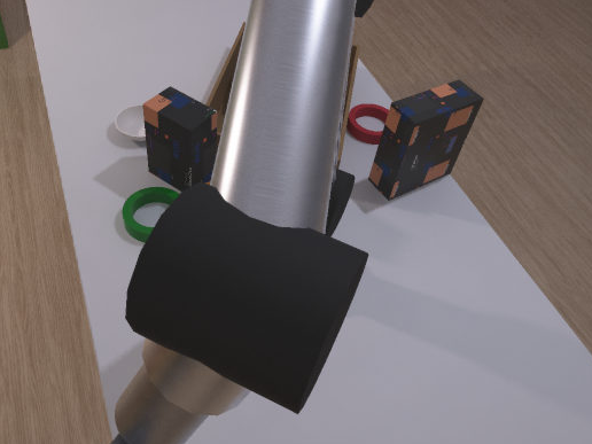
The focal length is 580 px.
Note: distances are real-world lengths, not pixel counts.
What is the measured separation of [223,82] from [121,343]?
0.560m

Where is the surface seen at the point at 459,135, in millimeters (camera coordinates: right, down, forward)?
(291, -154, 1026)

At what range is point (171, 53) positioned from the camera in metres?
1.266

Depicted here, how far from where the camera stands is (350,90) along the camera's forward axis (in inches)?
44.49

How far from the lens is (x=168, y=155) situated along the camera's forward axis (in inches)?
37.53

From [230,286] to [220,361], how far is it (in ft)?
0.139

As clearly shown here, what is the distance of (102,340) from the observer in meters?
0.799

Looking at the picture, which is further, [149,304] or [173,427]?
[173,427]

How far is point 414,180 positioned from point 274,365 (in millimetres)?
812

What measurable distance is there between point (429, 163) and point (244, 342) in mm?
813

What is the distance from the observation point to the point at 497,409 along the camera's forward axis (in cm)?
80.6

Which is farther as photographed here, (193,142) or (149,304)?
(193,142)

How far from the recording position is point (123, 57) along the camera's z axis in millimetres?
1233

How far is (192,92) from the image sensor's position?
1184mm

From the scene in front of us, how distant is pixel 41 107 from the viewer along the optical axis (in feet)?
7.243

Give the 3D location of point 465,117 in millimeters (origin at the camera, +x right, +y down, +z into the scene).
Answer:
(291, -180, 990)

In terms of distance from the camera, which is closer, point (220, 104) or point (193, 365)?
point (193, 365)

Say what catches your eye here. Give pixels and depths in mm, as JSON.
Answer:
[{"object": "box", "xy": [180, 138], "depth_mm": 904}]
